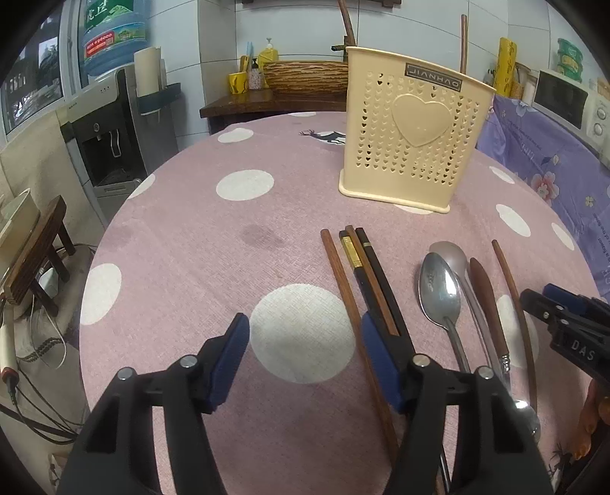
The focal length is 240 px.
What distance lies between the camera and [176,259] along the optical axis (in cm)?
18.2

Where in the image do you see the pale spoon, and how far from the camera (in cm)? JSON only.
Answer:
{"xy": [450, 255], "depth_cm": 18.5}

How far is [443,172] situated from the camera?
0.199 m

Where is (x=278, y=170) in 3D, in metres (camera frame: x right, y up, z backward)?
(-0.035, 0.110, -0.284)

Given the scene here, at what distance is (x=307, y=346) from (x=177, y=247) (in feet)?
0.478

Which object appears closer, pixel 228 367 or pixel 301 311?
pixel 228 367

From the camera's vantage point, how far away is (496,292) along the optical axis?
0.519ft

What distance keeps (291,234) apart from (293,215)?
26mm

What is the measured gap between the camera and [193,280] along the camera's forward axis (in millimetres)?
168

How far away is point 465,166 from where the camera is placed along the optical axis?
0.616ft

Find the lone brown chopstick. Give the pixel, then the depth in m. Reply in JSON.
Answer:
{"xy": [343, 282], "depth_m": 0.165}

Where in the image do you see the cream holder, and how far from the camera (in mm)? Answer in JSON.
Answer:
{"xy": [412, 137], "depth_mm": 180}

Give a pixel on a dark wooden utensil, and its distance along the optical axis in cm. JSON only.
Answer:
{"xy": [484, 289], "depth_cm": 15.0}

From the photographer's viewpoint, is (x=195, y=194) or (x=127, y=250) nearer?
(x=127, y=250)

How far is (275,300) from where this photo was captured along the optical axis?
0.158 meters

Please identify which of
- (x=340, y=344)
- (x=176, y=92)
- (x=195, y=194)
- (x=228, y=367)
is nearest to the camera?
(x=228, y=367)

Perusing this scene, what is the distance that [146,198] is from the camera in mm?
251

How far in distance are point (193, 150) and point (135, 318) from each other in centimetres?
31.7

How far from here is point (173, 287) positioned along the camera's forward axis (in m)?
0.162

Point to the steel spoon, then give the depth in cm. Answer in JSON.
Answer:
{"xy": [439, 293], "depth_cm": 14.4}

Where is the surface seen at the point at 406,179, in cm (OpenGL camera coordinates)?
(10.4, 7.9, -21.6)

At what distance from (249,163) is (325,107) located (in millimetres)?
527
